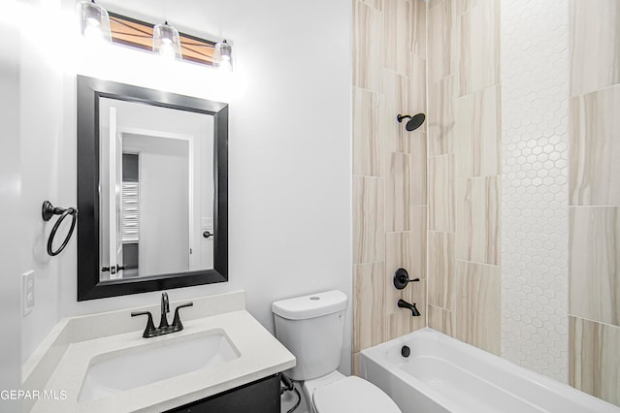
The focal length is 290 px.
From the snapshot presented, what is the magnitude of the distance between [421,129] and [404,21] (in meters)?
0.73

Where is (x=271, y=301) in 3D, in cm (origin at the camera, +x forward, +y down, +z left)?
(147, 48, 20)

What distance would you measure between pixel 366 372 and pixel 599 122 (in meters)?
1.72

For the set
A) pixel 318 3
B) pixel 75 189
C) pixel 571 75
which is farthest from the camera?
pixel 318 3

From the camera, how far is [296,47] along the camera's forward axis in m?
1.54

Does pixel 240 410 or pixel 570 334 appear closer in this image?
pixel 240 410

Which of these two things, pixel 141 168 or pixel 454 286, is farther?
pixel 454 286

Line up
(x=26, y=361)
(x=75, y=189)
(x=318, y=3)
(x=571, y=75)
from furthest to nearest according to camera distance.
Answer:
(x=318, y=3) → (x=571, y=75) → (x=75, y=189) → (x=26, y=361)

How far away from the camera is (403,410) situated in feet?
4.87

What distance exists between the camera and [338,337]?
148cm

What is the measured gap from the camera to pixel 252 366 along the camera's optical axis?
0.91m

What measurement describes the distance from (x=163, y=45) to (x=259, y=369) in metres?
1.27

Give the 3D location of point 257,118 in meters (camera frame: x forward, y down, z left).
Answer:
(1.43, -0.43, 0.26)

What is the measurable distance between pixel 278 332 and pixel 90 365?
75 centimetres

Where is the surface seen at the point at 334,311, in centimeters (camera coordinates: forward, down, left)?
(145, 53, -12)

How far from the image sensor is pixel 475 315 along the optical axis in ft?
5.75

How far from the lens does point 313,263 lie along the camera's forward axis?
1.62m

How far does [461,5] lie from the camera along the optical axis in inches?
71.1

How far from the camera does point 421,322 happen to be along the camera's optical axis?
2.04 m

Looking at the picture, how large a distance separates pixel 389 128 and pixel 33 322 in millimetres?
1871

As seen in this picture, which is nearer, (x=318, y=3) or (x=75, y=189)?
(x=75, y=189)

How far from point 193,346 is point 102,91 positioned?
1.05 m

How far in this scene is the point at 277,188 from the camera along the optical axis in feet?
4.90
